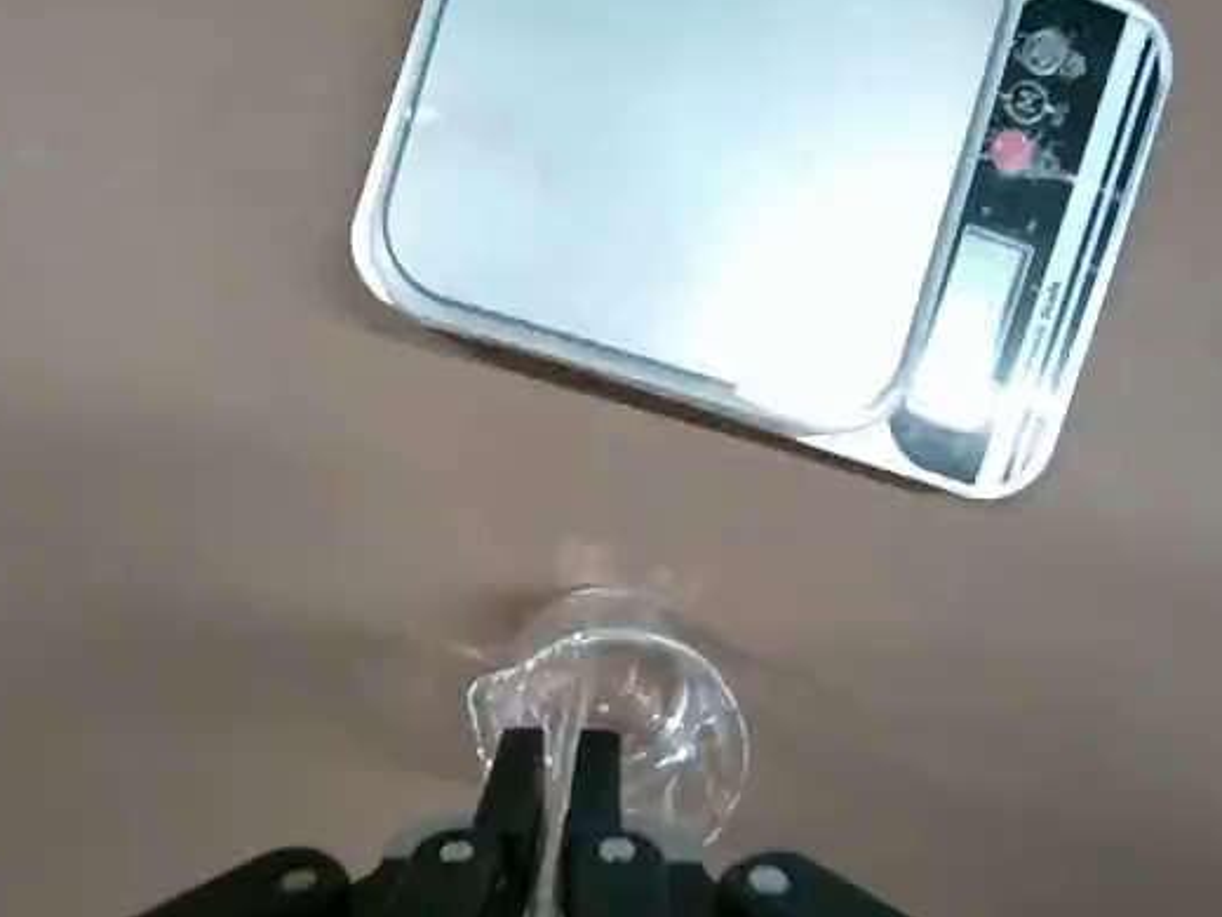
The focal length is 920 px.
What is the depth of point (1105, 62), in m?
0.254
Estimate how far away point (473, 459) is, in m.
0.268
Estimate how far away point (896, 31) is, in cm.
23.5
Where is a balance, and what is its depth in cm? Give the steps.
Position in the image: (788, 170)
Edge pixels: (418, 25), (1118, 250)
Apparent size = sqrt((1118 - 418)^2 + (250 - 25)^2) = 735 px
Real size: about 20.0 cm
Depth = focal length * real size / apparent size = 920 * 20.0 / 735 = 25.0 cm
